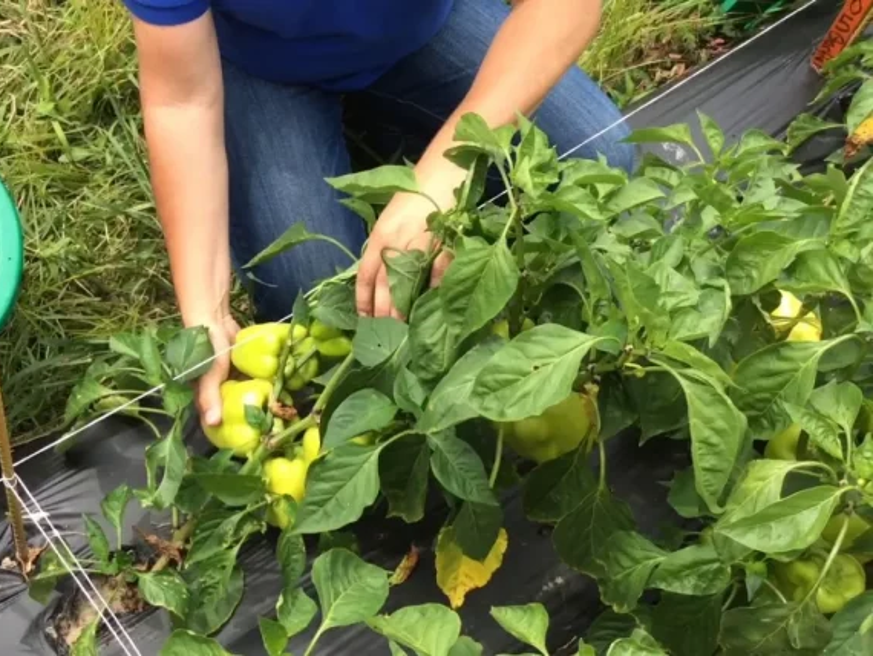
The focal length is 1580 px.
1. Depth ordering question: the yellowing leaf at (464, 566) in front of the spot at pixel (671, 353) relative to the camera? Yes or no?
no
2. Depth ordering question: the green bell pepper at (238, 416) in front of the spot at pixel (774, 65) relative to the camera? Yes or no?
yes
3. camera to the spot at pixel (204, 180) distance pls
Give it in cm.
138.0
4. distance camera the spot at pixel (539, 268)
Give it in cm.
112.9
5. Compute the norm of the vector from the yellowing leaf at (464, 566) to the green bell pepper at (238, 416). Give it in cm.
21.9
